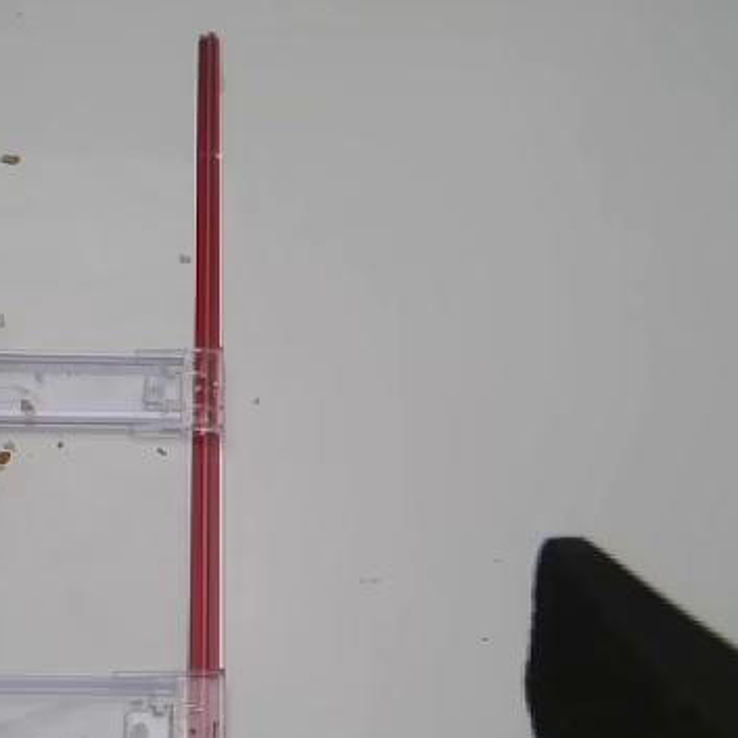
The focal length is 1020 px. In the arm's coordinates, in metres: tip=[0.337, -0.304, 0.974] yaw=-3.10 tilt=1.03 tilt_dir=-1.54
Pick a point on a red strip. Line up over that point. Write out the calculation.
Red strip: pixel (205, 567)
Spot straight below the gripper: below the image
Error right in the image ≈ -0.003 m
Error up in the image ≈ 0.110 m
Image right, in the arm's axes = (cos(yaw), sin(yaw)) = (cos(-3.10), sin(-3.10)) = (-0.999, -0.042)
Image up, in the arm's axes = (-sin(yaw), cos(yaw)) = (0.042, -0.999)
Move = error right × image right + error up × image up = -0.003 × (-0.999, -0.042) + 0.110 × (0.042, -0.999) = (0.008, -0.110) m
New position = tip + move = (0.337, -0.304) + (0.008, -0.110) = (0.345, -0.414) m
Distance to move = √(0.008² + (-0.110)²) = 0.110 m
Lined up before the move (within 0.02 m)? 0.110 ≥ 0.02, so no
